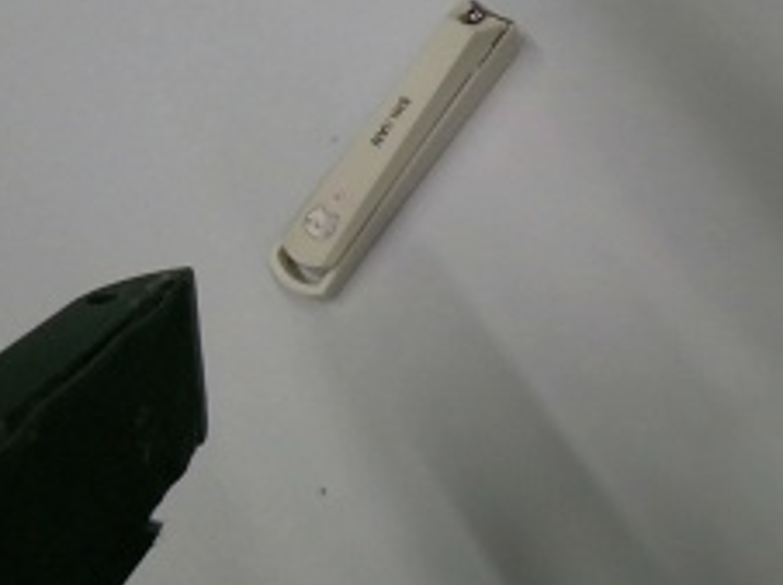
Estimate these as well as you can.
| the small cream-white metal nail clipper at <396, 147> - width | 1.4 centimeters |
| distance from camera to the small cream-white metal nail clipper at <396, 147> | 15.1 centimeters |
